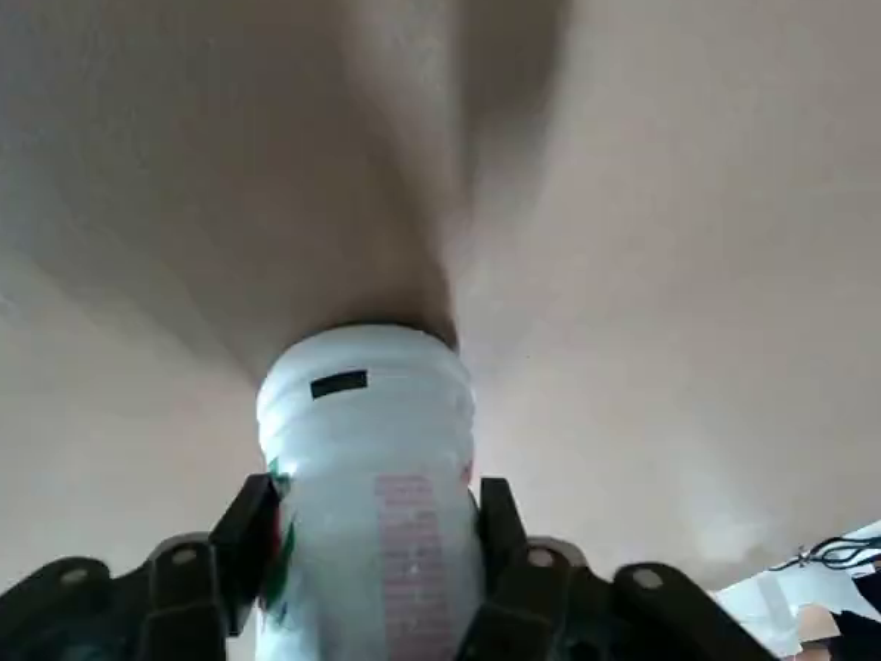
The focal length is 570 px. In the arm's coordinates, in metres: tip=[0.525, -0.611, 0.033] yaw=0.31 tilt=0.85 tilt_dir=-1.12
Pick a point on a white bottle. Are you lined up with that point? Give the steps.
White bottle: at (365, 406)
Spot straight below the gripper: (365, 379)
Offset right in the image ≈ 0.000 m
Offset up in the image ≈ 0.032 m, ignoring height (the point only appears below the landing spot because of the viewpoint)
Image right, in the arm's axes = (cos(yaw), sin(yaw)) = (cos(0.31), sin(0.31)) = (0.952, 0.305)
Image up, in the arm's axes = (-sin(yaw), cos(yaw)) = (-0.305, 0.952)
Move = offset right · image right + offset up · image up = 0.000 · (0.952, 0.305) + 0.032 · (-0.305, 0.952) = (-0.010, 0.030) m
New position = tip + move = (0.525, -0.611) + (-0.010, 0.030) = (0.515, -0.581) m
Length of the move = √((-0.010)² + 0.030²) = 0.032 m
Lined up (within 0.02 m)? 0.032 ≥ 0.02, so no
